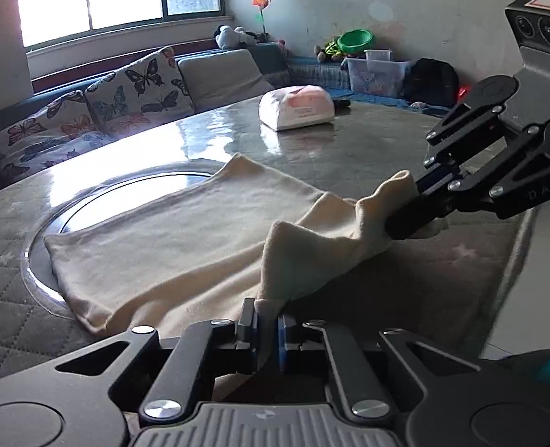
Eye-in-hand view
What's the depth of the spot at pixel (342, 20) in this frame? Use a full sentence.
The camera is separated from the spot at pixel (342, 20) by 237.0 cm.

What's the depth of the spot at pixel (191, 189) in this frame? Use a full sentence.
The camera is separated from the spot at pixel (191, 189) by 44.1 cm.

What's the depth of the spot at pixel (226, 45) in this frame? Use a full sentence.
The camera is separated from the spot at pixel (226, 45) by 244.4 cm.

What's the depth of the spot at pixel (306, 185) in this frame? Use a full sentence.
The camera is separated from the spot at pixel (306, 185) by 40.7 cm.

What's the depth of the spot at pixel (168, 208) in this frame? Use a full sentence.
The camera is separated from the spot at pixel (168, 208) by 40.2 cm.

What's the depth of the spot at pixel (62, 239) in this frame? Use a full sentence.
The camera is separated from the spot at pixel (62, 239) by 35.0 cm.

